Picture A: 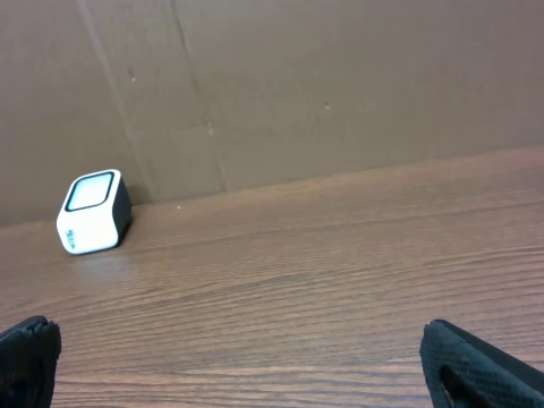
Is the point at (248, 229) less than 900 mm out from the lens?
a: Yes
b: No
a
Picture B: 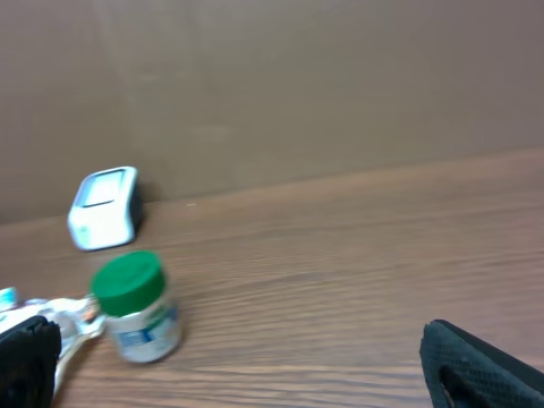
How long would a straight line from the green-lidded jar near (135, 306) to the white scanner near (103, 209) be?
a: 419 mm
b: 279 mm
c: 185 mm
b
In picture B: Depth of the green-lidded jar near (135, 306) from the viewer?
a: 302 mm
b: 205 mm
a
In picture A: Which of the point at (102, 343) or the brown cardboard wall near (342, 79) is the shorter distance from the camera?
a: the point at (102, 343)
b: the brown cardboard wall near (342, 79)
a
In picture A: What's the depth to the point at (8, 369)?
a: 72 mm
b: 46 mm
a
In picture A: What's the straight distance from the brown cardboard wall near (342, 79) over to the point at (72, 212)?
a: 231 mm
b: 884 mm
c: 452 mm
c
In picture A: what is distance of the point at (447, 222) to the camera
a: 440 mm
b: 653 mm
a
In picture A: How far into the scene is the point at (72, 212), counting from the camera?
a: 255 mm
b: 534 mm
b
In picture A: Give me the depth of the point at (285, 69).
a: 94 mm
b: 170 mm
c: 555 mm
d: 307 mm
c
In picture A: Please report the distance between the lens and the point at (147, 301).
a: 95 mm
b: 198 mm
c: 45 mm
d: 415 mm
d
